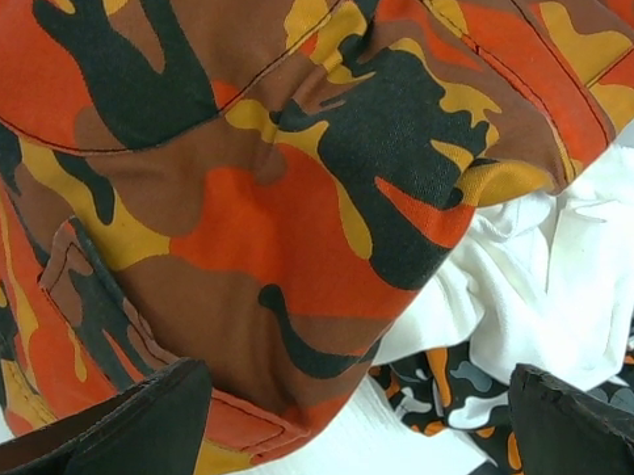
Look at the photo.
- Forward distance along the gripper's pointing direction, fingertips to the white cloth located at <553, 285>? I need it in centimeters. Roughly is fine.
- 9 centimeters
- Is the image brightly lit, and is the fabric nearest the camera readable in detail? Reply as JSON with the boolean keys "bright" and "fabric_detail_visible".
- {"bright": true, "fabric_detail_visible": true}
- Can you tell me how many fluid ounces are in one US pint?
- 16 fluid ounces
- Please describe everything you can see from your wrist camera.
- A large piece of camouflage fabric in orange, brown, yellow and dark green, with stitched seams, fills most of the view. Beside it lie a crumpled white cloth and a dark fabric with orange, grey and white patches, on a pale surface. Two dark gripper fingers show at the lower edges.
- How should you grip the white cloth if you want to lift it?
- Pinch a raised fold gently.
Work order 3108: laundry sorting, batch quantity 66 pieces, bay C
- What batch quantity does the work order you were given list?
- 66 pieces
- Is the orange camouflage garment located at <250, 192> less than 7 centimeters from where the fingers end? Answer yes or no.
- no
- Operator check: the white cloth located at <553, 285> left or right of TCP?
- right
